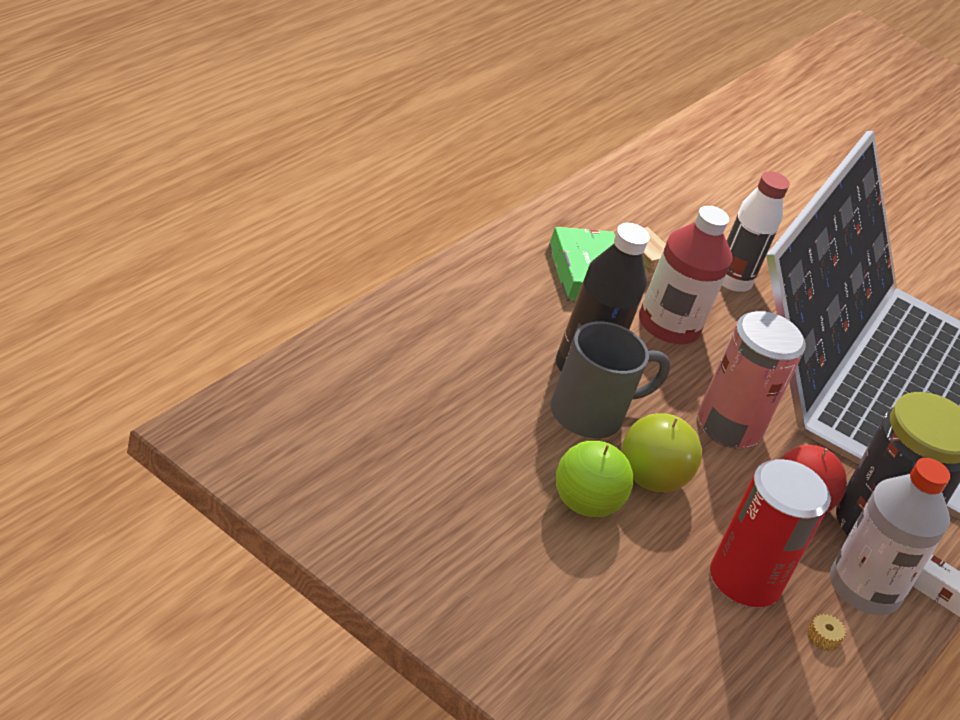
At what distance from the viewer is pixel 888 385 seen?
68.23 inches

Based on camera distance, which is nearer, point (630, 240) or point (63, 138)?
point (630, 240)

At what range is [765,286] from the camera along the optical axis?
6.020 feet

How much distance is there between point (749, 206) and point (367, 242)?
1.102 meters

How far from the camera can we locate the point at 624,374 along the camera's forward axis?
60.35 inches

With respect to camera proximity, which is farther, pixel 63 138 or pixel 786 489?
pixel 63 138

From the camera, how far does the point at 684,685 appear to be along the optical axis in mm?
1383

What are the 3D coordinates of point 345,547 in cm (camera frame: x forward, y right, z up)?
(140.6, -11.0, -15.4)

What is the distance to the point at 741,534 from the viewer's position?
56.25 inches

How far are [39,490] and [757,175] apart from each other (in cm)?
99.0

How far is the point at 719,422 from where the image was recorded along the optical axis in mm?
1604

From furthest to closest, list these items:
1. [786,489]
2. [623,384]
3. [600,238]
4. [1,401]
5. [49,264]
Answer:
[49,264]
[1,401]
[600,238]
[623,384]
[786,489]

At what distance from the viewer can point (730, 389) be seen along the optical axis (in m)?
1.580

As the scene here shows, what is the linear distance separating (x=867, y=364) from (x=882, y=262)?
0.454 feet

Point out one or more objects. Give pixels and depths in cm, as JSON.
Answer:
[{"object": "laptop", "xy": [856, 315], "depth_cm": 176.5}]

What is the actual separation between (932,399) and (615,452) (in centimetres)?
29.0

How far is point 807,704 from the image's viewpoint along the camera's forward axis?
4.593 ft

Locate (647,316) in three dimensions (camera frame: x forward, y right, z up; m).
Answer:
(1.720, 0.168, 0.044)
